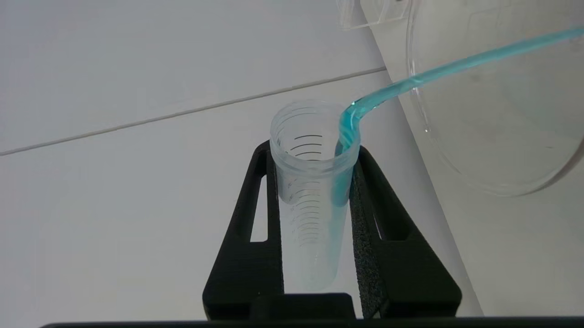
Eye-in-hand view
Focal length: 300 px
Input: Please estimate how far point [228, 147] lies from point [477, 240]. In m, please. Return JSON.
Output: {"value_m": 0.313}
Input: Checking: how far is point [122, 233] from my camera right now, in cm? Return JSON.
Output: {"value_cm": 36.1}
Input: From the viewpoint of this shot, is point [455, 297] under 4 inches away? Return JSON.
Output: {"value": true}
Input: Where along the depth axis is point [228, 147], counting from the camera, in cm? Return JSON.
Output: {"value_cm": 38.6}
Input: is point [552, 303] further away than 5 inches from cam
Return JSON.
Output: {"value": true}
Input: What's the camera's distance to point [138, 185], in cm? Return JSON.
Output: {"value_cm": 37.8}
